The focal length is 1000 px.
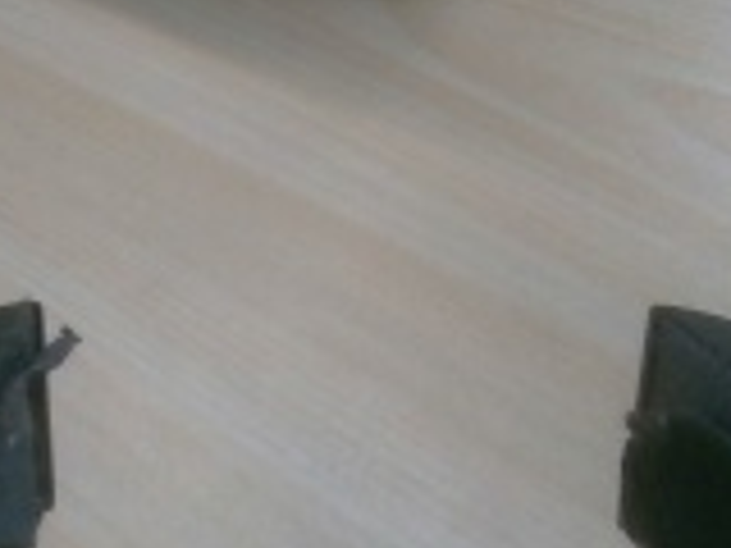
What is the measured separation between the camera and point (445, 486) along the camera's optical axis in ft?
0.54

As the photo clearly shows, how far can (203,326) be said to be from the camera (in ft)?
0.62

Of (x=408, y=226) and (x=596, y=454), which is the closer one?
(x=596, y=454)

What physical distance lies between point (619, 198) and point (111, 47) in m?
0.13

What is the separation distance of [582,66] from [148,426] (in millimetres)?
123

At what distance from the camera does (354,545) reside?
16.0 centimetres

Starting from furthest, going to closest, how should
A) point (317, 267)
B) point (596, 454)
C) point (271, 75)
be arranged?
point (271, 75), point (317, 267), point (596, 454)

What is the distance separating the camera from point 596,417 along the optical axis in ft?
0.56

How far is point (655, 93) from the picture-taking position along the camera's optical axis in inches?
8.58

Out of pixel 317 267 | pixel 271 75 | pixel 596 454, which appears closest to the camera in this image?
pixel 596 454

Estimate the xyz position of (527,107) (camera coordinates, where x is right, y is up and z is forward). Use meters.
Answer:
(0.034, 0.035, 0.219)

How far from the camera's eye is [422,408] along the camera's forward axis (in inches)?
6.89

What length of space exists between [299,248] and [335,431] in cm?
4.2

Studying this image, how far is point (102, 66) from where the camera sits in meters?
0.24

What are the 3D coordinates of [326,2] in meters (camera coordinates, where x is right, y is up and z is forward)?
(-0.010, 0.067, 0.247)

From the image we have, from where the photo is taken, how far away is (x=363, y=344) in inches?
7.26

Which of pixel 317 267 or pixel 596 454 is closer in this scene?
pixel 596 454

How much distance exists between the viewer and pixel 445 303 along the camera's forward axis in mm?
189

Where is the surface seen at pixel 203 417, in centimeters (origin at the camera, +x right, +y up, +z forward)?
(-3.0, -2.6, 17.7)

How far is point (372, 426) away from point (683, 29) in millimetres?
120

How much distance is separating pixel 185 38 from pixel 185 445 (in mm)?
114

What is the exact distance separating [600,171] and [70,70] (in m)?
0.13
